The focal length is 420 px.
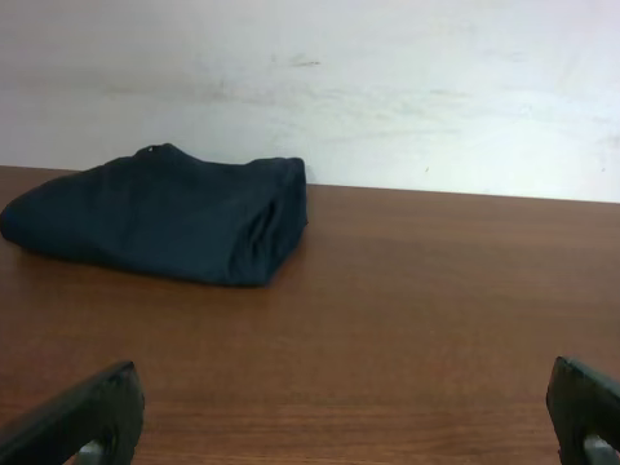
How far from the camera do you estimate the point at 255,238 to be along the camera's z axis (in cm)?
42.0

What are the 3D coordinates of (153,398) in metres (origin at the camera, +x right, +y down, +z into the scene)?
(-0.107, 0.114, 0.297)

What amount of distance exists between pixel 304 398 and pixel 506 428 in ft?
0.461

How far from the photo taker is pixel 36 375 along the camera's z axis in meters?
0.315

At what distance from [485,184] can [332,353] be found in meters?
0.405

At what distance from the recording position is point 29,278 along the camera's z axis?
1.362 feet

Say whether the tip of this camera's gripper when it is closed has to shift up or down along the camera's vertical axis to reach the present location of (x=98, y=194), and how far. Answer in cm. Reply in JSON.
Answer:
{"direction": "up", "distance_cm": 7.4}

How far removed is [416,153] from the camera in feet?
1.959

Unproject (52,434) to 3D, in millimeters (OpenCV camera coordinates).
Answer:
(-41, 33, 71)

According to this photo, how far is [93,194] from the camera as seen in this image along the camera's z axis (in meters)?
0.457

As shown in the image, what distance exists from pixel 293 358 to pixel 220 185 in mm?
258

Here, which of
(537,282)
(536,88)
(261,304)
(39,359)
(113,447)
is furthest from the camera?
(536,88)

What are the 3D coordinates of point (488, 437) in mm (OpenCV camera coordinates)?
(119, 136, 266)

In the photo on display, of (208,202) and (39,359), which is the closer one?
(39,359)

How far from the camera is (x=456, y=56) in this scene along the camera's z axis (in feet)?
1.745

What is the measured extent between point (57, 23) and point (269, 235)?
41.2 cm

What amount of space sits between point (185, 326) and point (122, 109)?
0.385 meters

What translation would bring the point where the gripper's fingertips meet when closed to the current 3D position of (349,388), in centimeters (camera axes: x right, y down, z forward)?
(2.1, 7.9, 20.8)

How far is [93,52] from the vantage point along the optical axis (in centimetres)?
57.5

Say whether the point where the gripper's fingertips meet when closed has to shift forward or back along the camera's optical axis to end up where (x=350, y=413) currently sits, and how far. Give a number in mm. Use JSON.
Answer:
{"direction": "forward", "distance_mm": 189}

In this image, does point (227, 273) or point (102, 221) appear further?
point (102, 221)

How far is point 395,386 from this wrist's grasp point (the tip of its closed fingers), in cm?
23.0

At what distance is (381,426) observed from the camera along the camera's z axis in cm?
27.5

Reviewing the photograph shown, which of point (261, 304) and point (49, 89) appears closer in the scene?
point (261, 304)

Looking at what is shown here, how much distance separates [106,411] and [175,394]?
0.233m

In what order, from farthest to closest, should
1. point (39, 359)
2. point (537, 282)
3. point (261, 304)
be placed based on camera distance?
point (537, 282)
point (261, 304)
point (39, 359)

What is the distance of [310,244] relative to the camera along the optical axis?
0.477m
